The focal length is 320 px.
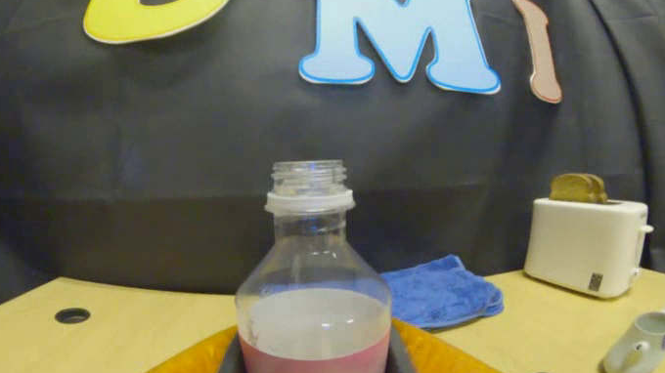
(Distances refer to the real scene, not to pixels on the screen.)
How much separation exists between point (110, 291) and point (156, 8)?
1.964 feet

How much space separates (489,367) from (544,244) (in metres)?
0.535

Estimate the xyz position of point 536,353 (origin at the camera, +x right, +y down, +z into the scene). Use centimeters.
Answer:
(25.2, 22.6, 26.5)

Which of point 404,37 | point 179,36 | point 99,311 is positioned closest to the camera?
point 99,311

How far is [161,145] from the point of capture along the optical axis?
43.3 centimetres

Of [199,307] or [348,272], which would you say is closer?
[348,272]

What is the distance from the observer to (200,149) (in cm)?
44.5

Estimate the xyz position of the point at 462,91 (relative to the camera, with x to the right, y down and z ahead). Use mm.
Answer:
(236, -193, 507)

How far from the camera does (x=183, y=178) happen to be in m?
0.443

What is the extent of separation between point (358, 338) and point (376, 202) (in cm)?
40.8

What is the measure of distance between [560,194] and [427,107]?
0.314 meters

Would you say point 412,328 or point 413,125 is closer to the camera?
point 412,328

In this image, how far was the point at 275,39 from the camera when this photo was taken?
17.81 inches

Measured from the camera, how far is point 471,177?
1.725 ft

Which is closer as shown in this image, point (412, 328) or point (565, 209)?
point (412, 328)

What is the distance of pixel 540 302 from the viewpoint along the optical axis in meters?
0.408

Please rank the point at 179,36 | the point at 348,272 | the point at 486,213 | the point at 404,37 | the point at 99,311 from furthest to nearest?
the point at 486,213, the point at 404,37, the point at 179,36, the point at 99,311, the point at 348,272

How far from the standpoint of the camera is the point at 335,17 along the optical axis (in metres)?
0.458

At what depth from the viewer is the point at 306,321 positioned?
0.094 m

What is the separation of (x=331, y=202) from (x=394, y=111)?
1.375 ft

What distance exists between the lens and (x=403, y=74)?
1.580 feet

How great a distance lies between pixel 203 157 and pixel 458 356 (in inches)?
17.53

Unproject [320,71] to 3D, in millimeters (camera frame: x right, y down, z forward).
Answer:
(-17, -205, 462)
